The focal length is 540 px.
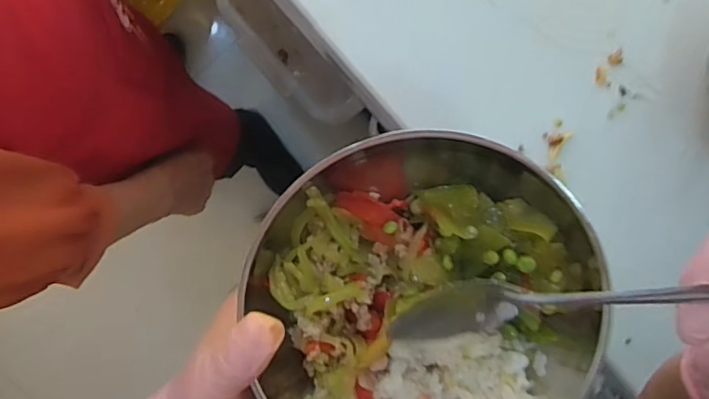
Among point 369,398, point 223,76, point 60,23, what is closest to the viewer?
point 369,398

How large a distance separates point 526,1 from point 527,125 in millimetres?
112

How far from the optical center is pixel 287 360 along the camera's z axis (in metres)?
0.260

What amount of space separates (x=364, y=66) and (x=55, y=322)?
1438mm

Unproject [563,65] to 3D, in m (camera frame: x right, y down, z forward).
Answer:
(0.195, -0.124, 0.491)

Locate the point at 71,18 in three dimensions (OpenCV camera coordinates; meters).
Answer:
(-0.220, -0.142, 0.439)

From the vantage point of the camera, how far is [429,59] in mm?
492

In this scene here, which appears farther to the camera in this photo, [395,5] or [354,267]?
[395,5]

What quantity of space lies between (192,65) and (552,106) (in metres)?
1.055

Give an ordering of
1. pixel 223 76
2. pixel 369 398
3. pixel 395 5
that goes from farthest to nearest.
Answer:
1. pixel 223 76
2. pixel 395 5
3. pixel 369 398

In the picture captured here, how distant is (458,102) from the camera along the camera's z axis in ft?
1.637

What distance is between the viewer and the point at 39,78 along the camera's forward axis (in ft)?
1.354

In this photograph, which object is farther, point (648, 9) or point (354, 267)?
point (648, 9)

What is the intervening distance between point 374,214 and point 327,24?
0.282 meters

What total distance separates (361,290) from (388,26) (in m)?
0.317

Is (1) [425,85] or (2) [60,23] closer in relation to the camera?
(2) [60,23]

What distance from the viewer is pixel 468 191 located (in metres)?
0.238

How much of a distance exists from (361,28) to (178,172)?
269mm

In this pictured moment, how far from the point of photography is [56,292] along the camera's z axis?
156.2 cm

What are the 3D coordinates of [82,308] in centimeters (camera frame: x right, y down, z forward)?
(-78.1, 31.7, 160.5)

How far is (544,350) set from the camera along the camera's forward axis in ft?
0.816

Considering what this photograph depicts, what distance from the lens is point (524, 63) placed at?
49.0 cm

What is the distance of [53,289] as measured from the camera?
1.505m
